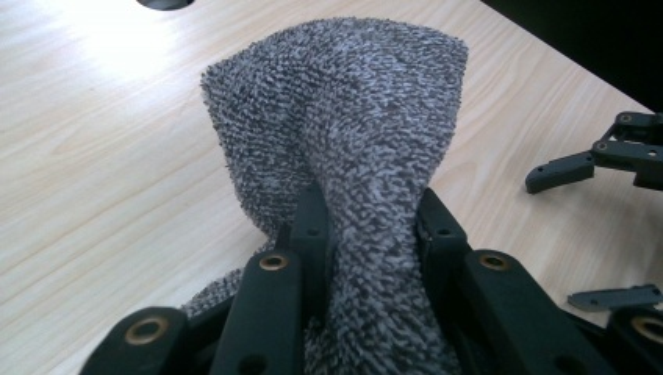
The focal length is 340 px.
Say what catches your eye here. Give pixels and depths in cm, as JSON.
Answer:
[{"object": "grey fuzzy cloth", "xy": [352, 133], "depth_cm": 8.3}]

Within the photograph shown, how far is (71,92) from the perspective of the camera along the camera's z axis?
0.21m

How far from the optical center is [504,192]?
237 millimetres

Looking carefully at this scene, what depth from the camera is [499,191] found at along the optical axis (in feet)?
0.78

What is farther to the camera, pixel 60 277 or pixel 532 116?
pixel 532 116

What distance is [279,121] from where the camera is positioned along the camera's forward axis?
9.8 cm

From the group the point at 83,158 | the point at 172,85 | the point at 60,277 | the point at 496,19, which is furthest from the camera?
the point at 496,19

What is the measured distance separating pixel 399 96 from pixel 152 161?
0.553 ft

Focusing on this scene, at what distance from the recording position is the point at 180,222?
7.36 inches

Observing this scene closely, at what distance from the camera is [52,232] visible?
6.80 inches

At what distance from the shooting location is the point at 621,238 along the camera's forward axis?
23.7cm

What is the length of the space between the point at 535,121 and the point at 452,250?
260 millimetres

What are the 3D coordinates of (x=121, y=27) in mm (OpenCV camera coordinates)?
(-152, -116, 243)

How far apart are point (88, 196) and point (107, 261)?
0.04 m

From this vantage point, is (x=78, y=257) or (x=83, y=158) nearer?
(x=78, y=257)

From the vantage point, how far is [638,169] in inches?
7.95

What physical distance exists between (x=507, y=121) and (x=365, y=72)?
0.23m

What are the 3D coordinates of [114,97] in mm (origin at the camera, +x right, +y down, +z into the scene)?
(-139, -58, 216)
